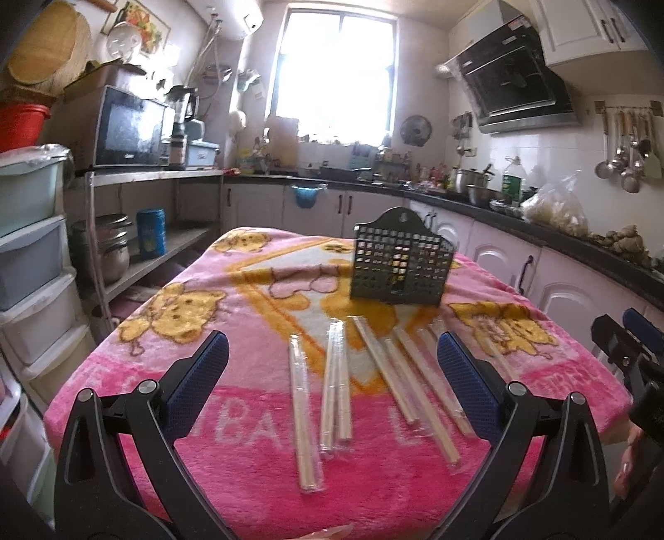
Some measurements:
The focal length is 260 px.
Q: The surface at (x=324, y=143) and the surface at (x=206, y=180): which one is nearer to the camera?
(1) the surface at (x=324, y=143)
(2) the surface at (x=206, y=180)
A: 2
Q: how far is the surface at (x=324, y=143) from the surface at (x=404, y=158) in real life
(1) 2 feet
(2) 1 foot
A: 1
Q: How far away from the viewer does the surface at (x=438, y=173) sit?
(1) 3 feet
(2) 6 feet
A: 2
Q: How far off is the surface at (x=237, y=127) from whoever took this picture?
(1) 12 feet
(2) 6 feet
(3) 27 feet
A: 2
